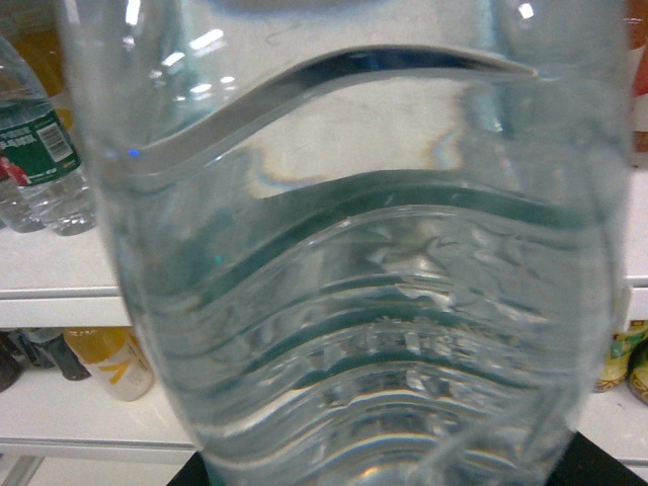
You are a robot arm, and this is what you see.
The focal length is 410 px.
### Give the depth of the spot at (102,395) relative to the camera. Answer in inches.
24.7 in

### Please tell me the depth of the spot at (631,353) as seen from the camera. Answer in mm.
474 mm

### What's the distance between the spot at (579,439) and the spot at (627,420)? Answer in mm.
538 mm

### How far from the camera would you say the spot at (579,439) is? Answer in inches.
3.0 in

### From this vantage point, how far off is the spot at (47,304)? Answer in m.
0.354 m

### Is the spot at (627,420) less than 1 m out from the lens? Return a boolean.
true

